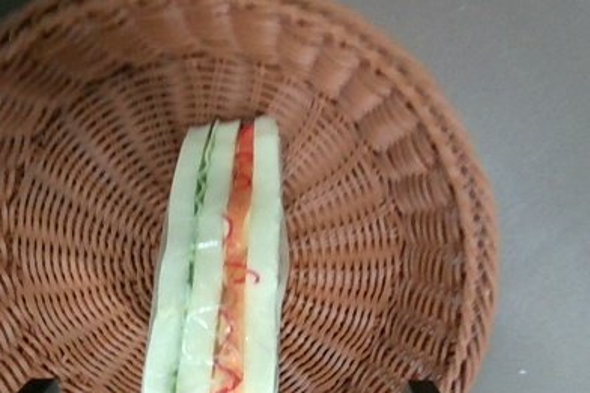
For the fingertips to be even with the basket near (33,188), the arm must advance 6.2 in.
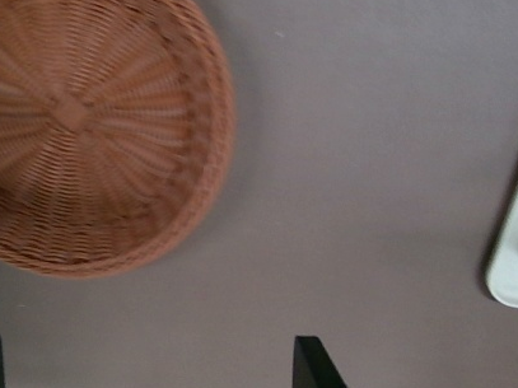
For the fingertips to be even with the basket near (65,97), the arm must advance 12.3 in.
